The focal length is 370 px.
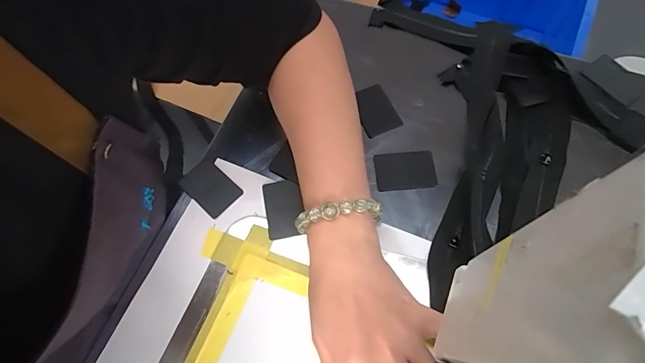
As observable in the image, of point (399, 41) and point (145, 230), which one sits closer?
point (145, 230)

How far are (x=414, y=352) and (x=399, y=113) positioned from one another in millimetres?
208

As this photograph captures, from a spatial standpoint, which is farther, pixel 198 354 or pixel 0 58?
pixel 198 354

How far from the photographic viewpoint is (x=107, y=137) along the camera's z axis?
9.02 inches

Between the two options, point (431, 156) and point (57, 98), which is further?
point (431, 156)

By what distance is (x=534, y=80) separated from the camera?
34.5 centimetres

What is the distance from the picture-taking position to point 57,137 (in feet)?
0.688

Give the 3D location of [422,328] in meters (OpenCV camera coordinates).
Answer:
(0.067, 0.099, 0.252)

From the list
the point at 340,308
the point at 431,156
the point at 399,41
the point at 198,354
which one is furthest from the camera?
the point at 399,41

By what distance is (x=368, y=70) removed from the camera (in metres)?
0.370

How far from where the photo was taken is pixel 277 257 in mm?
306

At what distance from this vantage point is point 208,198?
1.082 feet

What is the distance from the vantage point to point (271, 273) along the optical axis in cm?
30.3

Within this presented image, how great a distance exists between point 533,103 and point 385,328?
0.250 m

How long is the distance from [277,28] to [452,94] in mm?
181

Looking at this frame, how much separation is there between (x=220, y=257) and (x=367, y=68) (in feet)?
0.743

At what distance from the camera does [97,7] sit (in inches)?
7.07

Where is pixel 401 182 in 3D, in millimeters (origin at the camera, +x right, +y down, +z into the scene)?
(70, 1, 329)

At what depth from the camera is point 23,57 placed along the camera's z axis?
0.580 ft

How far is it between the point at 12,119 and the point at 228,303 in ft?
0.617

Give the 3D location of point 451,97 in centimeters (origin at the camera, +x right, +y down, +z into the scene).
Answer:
(12.5, -8.1, 36.0)

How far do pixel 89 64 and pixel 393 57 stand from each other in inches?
10.89

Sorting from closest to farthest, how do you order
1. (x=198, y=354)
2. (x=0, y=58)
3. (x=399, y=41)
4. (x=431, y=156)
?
(x=0, y=58) < (x=198, y=354) < (x=431, y=156) < (x=399, y=41)
